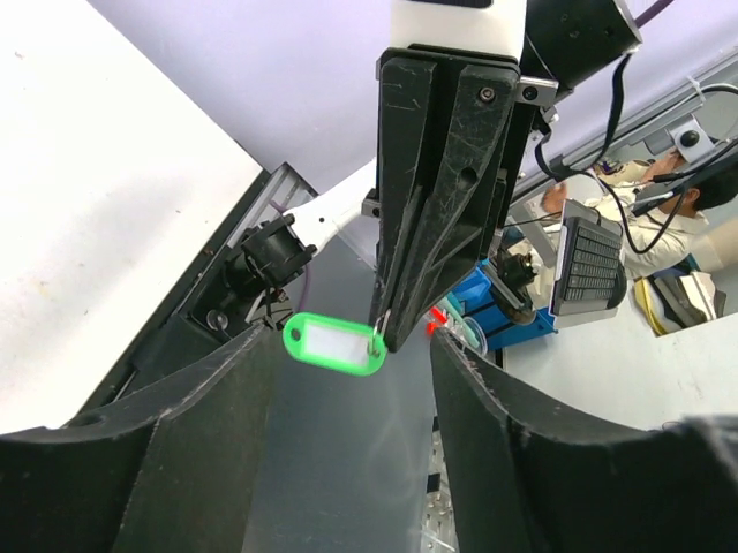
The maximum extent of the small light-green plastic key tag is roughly 4.8 centimeters.
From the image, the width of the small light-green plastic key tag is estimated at 2.2 centimeters.
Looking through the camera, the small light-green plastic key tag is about 19.6 centimeters away.
